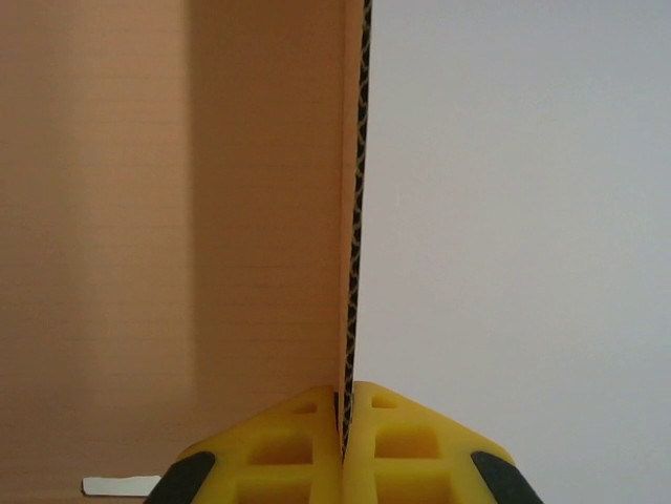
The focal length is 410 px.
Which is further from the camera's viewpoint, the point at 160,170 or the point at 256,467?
the point at 160,170

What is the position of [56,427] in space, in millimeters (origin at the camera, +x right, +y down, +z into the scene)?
(-76, 48, 109)

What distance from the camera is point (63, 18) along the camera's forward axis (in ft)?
0.30

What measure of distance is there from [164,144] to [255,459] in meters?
0.07

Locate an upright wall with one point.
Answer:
(348, 206)

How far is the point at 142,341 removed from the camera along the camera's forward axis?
105 mm

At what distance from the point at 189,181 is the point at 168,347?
4.3 centimetres

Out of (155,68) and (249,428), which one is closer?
(249,428)

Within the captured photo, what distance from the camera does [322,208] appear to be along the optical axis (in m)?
0.10

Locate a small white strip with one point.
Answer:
[120,485]

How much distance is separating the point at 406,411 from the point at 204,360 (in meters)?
0.06

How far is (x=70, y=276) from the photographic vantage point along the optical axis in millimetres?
101

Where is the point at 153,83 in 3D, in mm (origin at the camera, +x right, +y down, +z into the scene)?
(-43, -39, 94)

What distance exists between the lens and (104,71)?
0.09m

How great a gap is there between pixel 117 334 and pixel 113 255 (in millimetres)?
21

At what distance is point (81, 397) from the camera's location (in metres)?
0.11

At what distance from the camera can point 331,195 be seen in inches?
3.99

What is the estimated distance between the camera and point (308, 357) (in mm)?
108

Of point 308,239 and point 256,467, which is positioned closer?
point 256,467
